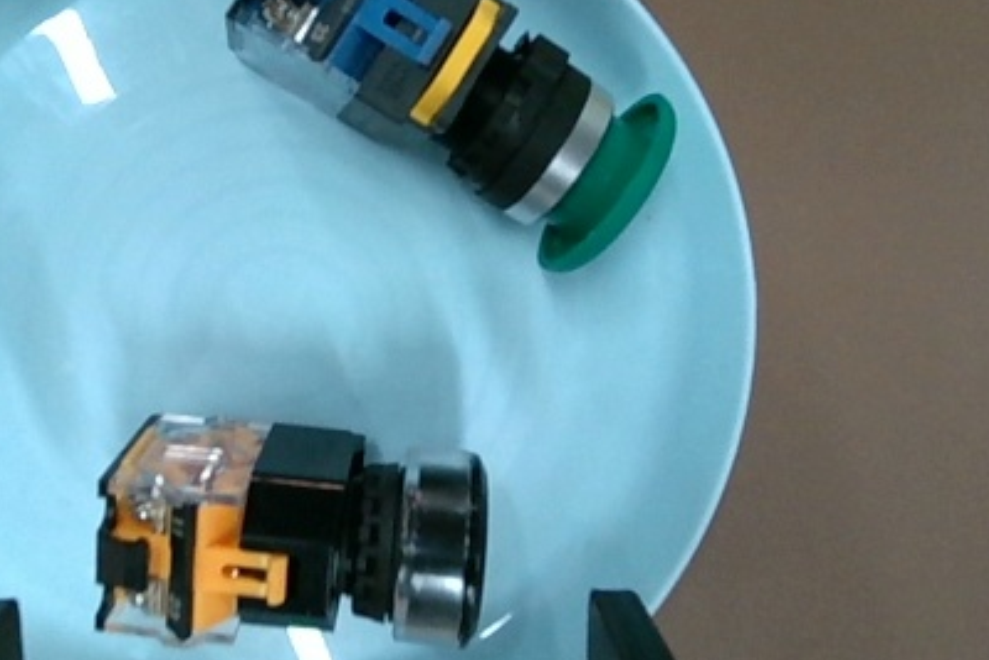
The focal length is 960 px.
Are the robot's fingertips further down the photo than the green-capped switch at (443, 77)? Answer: yes
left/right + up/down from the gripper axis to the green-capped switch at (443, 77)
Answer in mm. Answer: right 23 and up 92
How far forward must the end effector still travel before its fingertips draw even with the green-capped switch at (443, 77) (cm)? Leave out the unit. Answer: 0.5
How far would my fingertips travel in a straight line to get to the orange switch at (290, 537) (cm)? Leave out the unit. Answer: 1.4
